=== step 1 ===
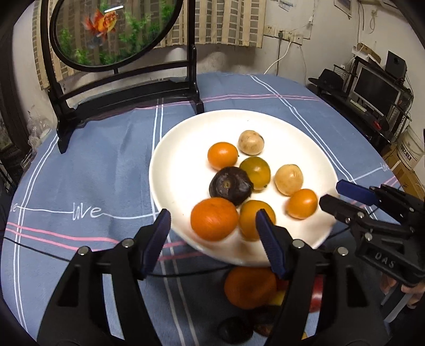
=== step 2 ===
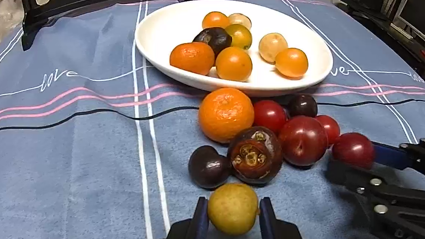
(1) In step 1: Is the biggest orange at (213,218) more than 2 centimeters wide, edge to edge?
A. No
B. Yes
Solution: B.
